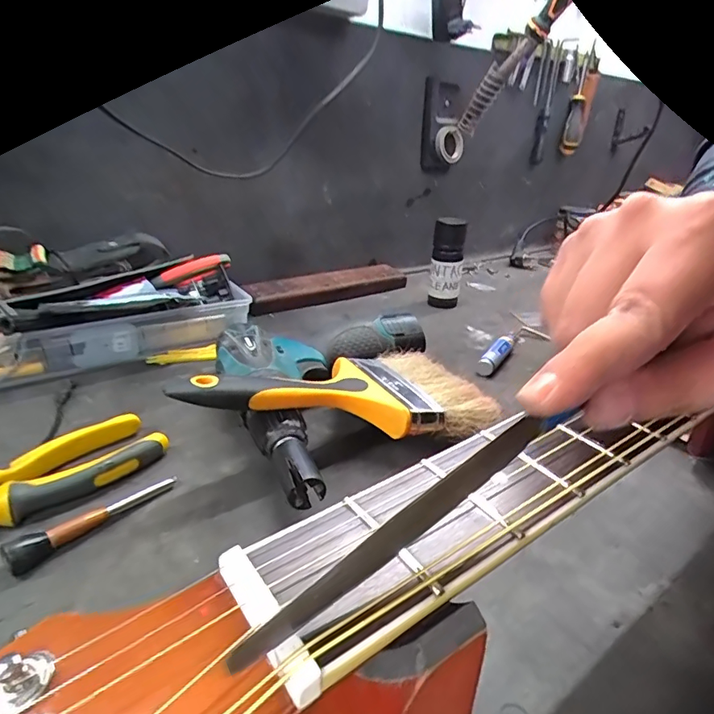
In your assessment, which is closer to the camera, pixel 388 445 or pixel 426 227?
pixel 388 445

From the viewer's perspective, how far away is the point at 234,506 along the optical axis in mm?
305

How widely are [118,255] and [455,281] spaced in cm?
39.6

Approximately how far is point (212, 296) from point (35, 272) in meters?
0.158

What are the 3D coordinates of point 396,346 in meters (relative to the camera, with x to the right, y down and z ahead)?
(0.035, -0.009, 0.443)

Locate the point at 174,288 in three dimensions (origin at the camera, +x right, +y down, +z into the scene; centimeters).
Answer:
(-19.7, -7.3, 52.8)

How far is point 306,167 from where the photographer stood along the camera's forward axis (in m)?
0.590

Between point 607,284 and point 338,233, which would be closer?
point 607,284

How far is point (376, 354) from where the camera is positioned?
0.430 metres

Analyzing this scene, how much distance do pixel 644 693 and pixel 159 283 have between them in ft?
1.634

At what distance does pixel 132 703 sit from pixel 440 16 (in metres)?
0.717

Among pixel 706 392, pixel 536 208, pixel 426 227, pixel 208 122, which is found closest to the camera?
pixel 706 392

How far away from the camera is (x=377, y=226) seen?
0.715 metres

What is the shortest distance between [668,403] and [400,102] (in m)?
0.614

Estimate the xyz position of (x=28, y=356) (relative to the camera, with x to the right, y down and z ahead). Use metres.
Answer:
(-0.281, 0.000, 0.420)

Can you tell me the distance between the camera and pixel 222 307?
1.644 feet

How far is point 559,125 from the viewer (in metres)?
0.874

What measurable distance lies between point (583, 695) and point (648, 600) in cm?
7.4

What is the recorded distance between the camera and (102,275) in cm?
48.0

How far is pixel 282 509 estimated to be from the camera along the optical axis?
0.298 metres

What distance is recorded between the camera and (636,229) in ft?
0.553

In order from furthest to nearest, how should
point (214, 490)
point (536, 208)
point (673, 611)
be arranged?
point (536, 208)
point (214, 490)
point (673, 611)

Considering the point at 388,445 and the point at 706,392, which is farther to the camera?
the point at 388,445
